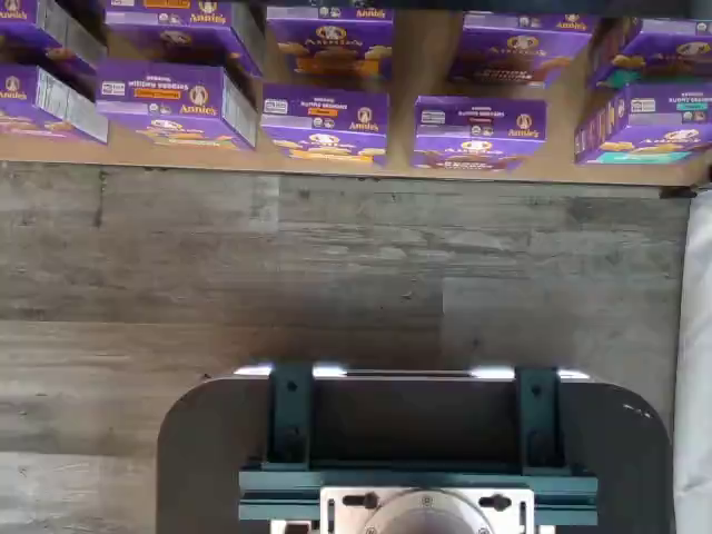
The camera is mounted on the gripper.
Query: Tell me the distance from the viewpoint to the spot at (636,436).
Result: About 26.1 inches.
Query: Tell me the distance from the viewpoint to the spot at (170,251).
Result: About 40.1 inches.
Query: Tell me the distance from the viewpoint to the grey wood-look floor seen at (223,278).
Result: About 40.0 inches.
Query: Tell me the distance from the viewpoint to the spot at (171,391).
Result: About 40.1 inches.
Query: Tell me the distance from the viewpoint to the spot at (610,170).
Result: About 36.2 inches.
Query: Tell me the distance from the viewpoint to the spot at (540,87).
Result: About 36.1 inches.
